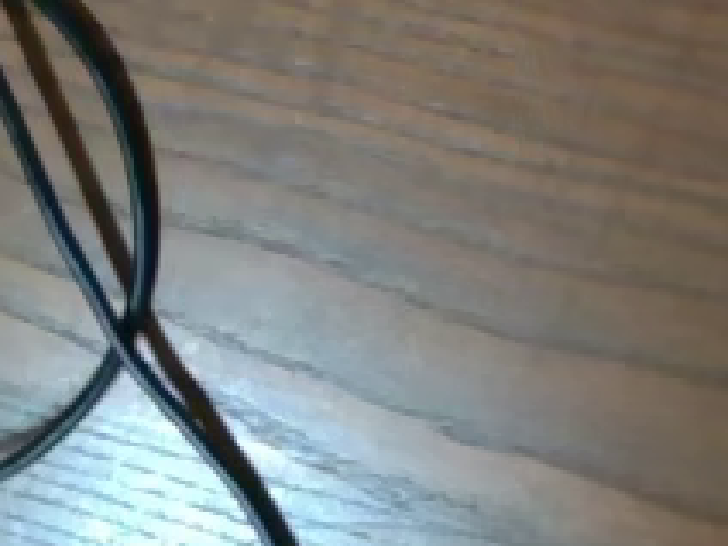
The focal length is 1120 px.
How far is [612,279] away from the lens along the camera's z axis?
23.5 centimetres

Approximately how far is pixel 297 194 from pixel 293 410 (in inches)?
1.96

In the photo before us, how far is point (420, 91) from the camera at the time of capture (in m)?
0.23

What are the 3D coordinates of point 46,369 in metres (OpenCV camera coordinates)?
(-0.076, 0.023, 0.261)

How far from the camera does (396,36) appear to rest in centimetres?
23.1

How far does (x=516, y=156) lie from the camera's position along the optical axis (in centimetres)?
23.3

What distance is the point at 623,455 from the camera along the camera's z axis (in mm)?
244

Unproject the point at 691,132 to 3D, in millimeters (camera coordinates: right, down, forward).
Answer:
(64, -27, 226)

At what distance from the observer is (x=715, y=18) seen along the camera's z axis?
0.22 meters

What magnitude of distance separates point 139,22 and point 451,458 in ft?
0.39

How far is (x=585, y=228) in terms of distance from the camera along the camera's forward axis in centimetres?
23.4

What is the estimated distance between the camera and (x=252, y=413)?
25.5 cm

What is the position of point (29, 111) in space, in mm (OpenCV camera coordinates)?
(-75, -36, 247)

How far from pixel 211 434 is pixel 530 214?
0.09m

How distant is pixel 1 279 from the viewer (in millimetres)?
257
